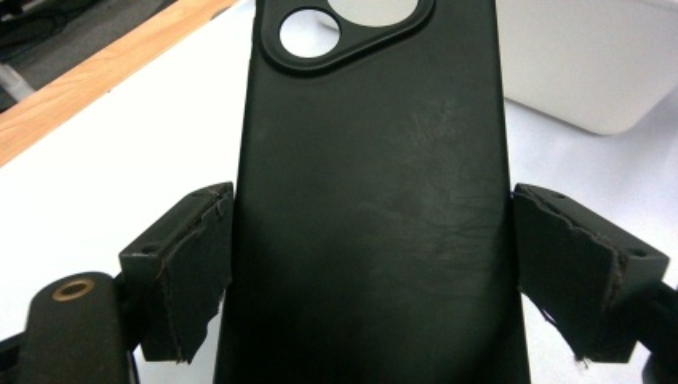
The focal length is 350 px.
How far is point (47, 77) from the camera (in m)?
1.33
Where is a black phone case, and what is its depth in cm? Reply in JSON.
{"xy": [373, 298], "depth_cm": 8.5}
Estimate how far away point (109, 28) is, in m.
1.47
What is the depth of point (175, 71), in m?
0.30
